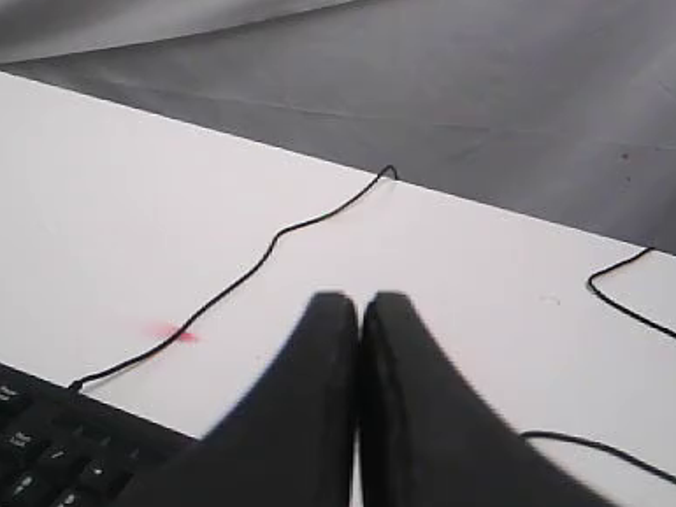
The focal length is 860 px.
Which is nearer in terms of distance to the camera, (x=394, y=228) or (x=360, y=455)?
(x=360, y=455)

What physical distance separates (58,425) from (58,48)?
3.585 feet

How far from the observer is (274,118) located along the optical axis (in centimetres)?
132.9

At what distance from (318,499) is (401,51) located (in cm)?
120.9

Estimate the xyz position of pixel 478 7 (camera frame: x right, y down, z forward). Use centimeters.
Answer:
(19.6, -34.3, 117.9)

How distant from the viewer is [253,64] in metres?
1.297

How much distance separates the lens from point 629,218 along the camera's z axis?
1.265 metres

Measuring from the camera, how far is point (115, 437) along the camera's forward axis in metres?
0.385

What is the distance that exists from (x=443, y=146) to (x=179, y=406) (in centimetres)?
90.1

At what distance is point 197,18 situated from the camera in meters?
1.280

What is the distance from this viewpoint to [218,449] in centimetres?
7.8

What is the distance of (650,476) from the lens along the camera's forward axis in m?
0.451

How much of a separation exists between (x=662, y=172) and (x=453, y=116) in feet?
1.000

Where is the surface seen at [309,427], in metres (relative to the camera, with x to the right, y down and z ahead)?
(-0.003, 0.016, 0.081)

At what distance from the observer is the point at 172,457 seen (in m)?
0.379

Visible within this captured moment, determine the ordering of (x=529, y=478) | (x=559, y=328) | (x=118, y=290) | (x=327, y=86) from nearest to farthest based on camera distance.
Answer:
1. (x=529, y=478)
2. (x=118, y=290)
3. (x=559, y=328)
4. (x=327, y=86)

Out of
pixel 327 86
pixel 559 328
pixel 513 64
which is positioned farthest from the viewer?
pixel 327 86

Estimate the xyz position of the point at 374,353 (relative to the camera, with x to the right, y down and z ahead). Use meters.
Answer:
(0.004, 0.011, 0.099)

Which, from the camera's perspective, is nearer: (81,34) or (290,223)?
(290,223)

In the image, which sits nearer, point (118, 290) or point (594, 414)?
point (594, 414)

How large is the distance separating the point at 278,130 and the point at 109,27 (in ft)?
1.002

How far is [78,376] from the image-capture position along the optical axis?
45.1 centimetres

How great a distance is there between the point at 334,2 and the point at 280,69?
0.137 meters
